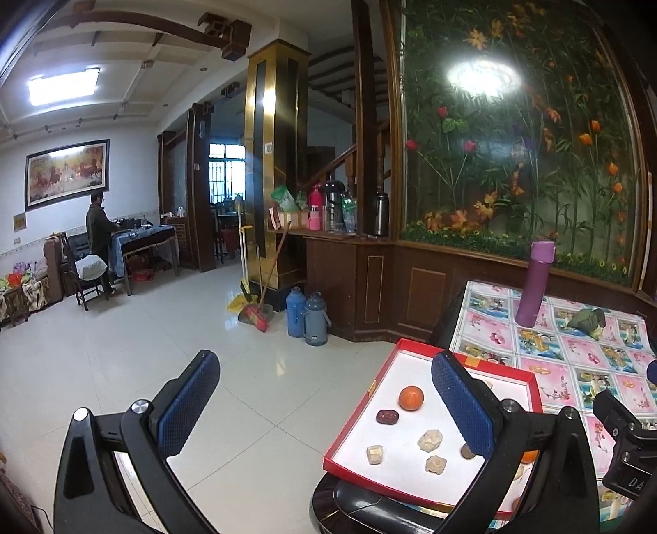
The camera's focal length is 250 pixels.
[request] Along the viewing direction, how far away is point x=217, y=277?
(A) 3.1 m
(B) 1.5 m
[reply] A
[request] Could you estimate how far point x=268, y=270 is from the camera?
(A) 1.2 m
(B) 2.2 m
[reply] B
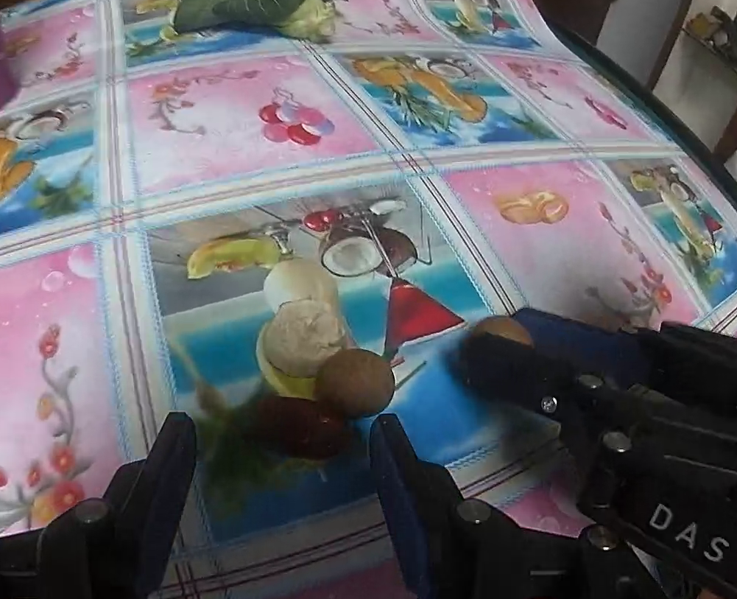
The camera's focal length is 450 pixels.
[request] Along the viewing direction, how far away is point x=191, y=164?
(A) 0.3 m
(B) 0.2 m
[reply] B
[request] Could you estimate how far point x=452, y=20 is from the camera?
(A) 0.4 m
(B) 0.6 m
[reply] A
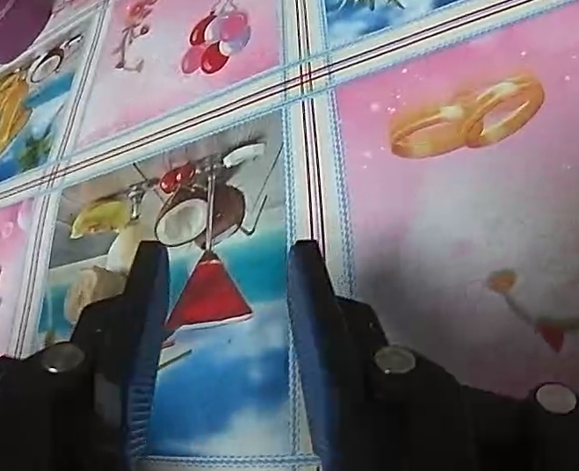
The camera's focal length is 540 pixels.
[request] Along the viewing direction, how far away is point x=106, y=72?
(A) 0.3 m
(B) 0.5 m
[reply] A
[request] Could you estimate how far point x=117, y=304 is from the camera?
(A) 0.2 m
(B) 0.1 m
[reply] B
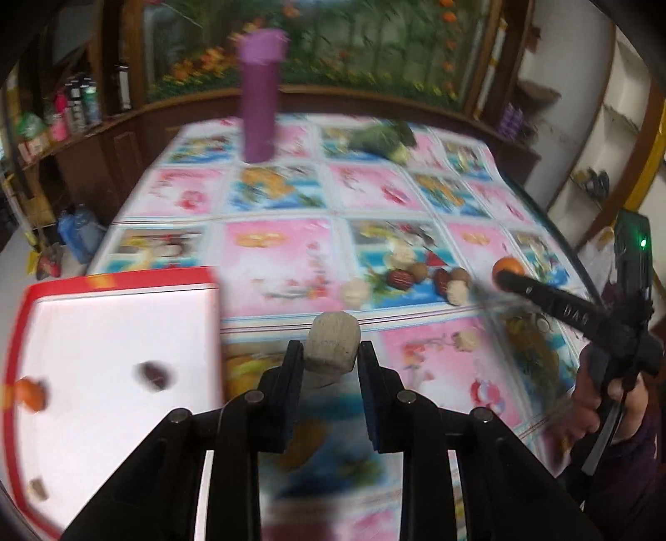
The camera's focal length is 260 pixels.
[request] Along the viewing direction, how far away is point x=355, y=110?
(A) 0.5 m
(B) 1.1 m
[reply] B
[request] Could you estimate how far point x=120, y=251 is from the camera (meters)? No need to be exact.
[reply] 0.2 m
